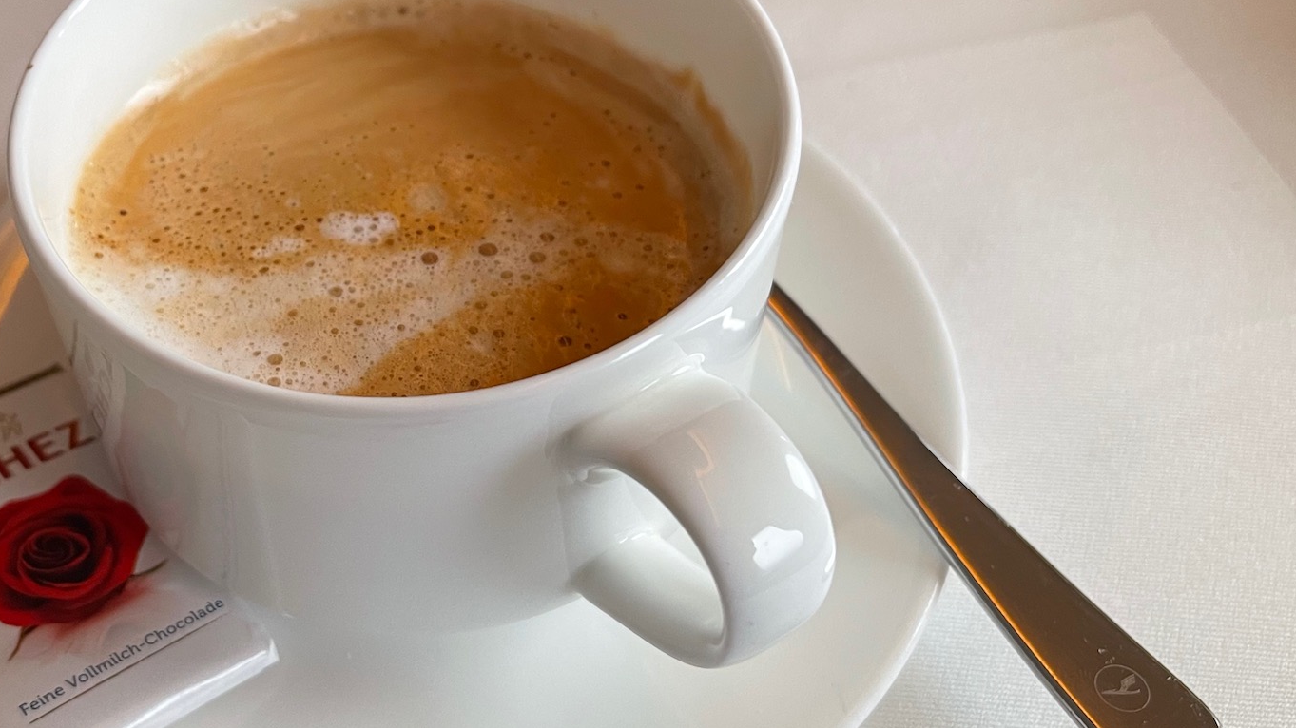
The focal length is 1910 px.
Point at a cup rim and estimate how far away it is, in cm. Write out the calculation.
Pixel: (410, 403)
Endpoints: (10, 203), (798, 129)
Span in pixels = √((798 − 10)² + (203 − 129)²) = 791 px
Physical span ≈ 8.4 cm
Distance from the camera = focal length × physical span ÷ span in pixels = 1910 × 8.4 ÷ 791 = 20.3 cm
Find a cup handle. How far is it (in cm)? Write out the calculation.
Pixel: (716, 513)
Endpoints: (621, 403), (777, 639)
Span in pixels = √((777 − 621)² + (639 − 403)²) = 283 px
Physical span ≈ 2.8 cm
Distance from the camera = focal length × physical span ÷ span in pixels = 1910 × 2.8 ÷ 283 = 18.9 cm
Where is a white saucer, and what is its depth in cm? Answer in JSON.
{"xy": [541, 688], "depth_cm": 22.2}
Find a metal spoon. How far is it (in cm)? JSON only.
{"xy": [1030, 595], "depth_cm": 22.0}
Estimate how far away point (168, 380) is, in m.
0.20
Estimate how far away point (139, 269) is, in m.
0.25
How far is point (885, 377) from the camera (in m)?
0.25
